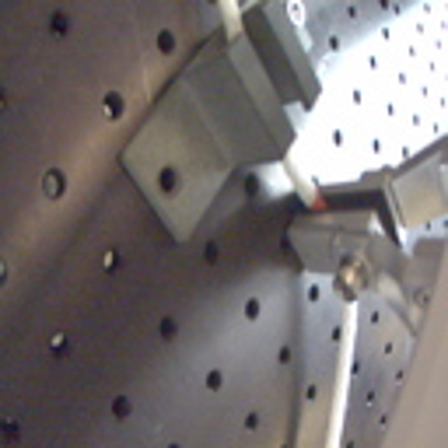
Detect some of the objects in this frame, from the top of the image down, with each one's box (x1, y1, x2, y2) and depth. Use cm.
gray metal block: [245, 0, 322, 108], 10.4 cm
gray metal block: [122, 35, 294, 242], 11.1 cm
white rod: [284, 150, 318, 206], 13.1 cm

